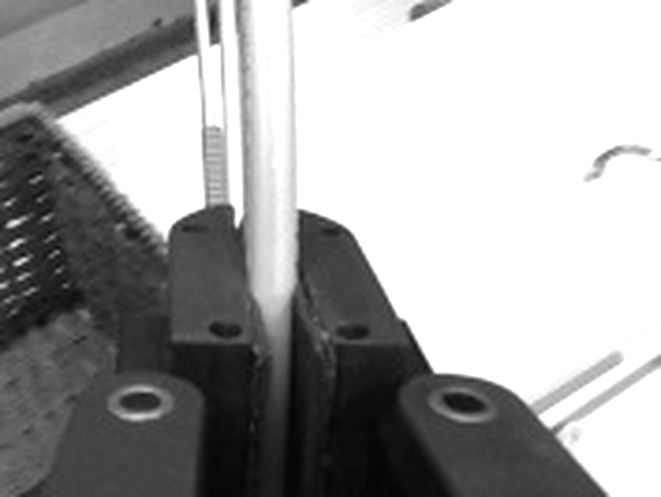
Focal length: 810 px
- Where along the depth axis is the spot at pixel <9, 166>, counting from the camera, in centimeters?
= 32.9
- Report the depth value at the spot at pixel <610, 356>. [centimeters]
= 40.5
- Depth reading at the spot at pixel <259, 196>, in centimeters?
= 9.1
